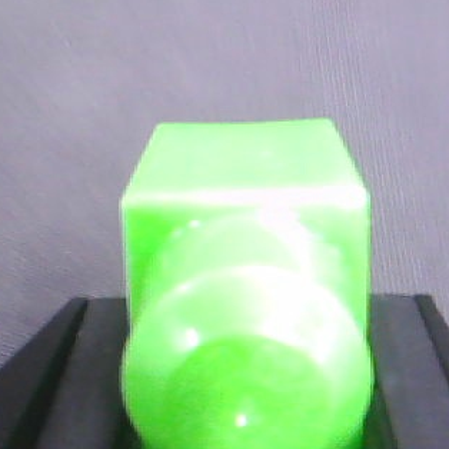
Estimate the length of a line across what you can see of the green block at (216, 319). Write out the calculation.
Actual size ≈ 2.8 cm
Opposite edges: (131, 320), (366, 318)
Apparent size = √((366 - 131)² + (320 - 318)²) = 235 px
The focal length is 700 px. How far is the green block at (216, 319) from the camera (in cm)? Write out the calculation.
Distance from the camera = focal length × actual size / apparent size = 700 × 2.8 / 235 = 8.3 cm
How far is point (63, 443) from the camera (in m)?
0.081
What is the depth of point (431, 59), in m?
0.356
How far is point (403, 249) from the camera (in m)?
0.299
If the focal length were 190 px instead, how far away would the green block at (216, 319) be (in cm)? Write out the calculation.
Distance from the camera = focal length × actual size / apparent size = 190 × 2.8 / 235 = 2.3 cm
